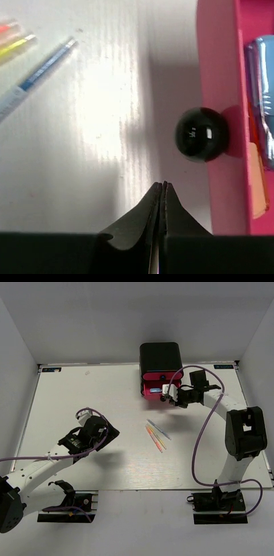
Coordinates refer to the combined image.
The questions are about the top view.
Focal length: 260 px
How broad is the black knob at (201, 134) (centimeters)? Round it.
~3 cm
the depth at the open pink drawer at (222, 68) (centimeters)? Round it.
~14 cm
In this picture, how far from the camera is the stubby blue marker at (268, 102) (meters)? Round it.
~0.16 m
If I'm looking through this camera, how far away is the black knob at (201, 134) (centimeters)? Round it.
~13 cm
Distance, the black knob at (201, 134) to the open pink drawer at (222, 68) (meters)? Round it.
~0.04 m
